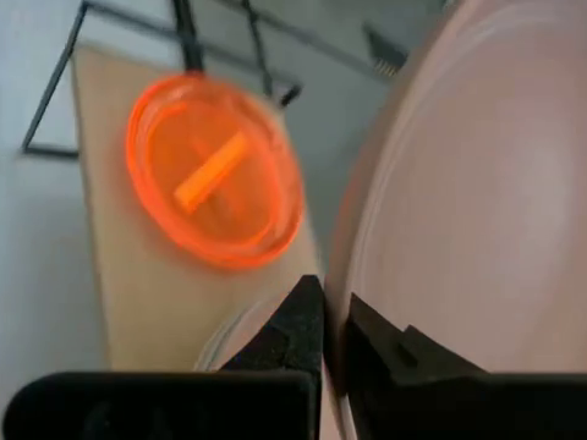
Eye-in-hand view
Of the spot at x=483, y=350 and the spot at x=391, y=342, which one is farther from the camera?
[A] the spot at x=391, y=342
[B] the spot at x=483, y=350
[B] the spot at x=483, y=350
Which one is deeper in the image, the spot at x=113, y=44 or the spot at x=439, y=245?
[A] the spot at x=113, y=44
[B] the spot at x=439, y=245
[A] the spot at x=113, y=44
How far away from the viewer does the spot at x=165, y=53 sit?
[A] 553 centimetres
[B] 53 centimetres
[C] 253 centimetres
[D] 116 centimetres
[B] 53 centimetres
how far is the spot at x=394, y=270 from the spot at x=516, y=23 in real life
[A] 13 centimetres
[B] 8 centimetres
[B] 8 centimetres
